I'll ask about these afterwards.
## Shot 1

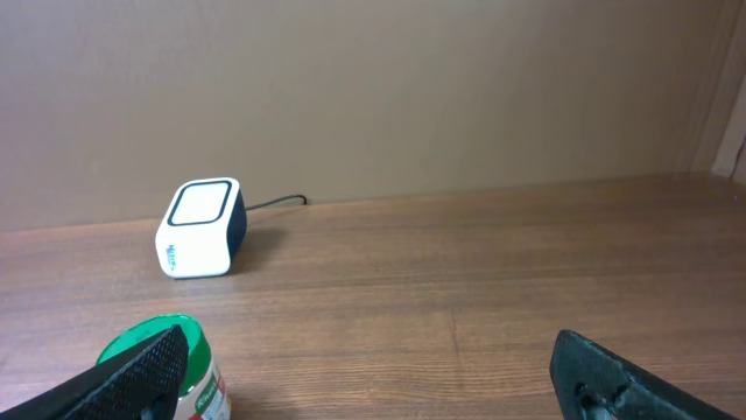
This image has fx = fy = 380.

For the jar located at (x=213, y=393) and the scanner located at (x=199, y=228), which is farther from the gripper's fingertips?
the scanner
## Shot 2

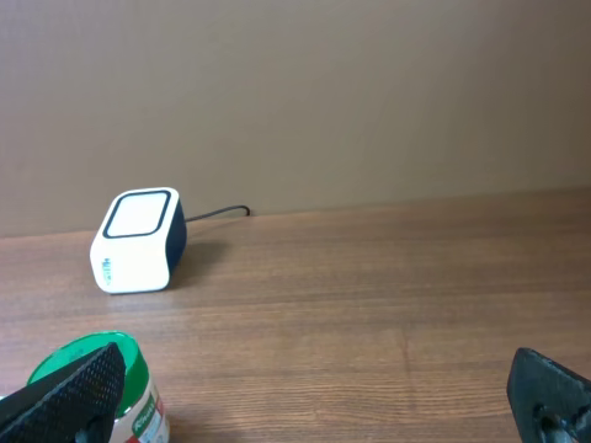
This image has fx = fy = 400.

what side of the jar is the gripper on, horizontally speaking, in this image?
right
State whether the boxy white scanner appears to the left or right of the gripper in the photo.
left
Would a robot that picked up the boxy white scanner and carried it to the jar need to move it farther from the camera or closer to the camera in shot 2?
closer
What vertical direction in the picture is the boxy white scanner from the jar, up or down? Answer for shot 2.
up
